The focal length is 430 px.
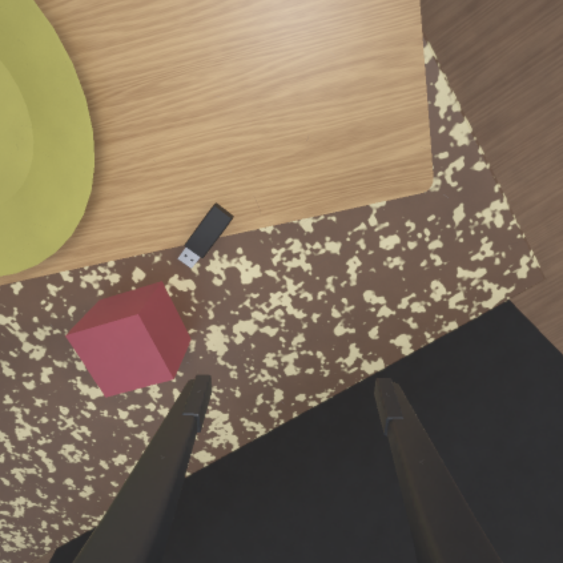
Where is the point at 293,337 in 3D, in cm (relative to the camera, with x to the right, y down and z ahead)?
(1.0, 4.5, 34.3)

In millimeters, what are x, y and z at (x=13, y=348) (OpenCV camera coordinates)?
(-218, 55, 358)

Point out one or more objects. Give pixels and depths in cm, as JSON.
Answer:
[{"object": "cube", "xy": [131, 340], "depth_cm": 28.8}, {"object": "plug", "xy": [205, 234], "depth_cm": 30.3}]

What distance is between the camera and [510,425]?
1.458 ft

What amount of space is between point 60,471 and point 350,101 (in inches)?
16.31

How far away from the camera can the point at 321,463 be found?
0.579 metres

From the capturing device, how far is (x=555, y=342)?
1.066 metres

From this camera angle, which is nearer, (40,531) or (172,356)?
(172,356)

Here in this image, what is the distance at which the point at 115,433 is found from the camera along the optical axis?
391mm

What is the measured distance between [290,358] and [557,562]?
265mm

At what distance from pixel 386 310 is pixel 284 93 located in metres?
0.167

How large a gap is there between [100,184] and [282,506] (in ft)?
1.524

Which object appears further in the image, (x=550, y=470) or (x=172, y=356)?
(x=550, y=470)

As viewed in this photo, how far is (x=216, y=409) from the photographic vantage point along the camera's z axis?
1.231 feet

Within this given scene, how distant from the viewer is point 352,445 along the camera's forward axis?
1.871ft

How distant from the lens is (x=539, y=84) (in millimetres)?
848

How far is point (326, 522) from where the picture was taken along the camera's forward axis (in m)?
0.493
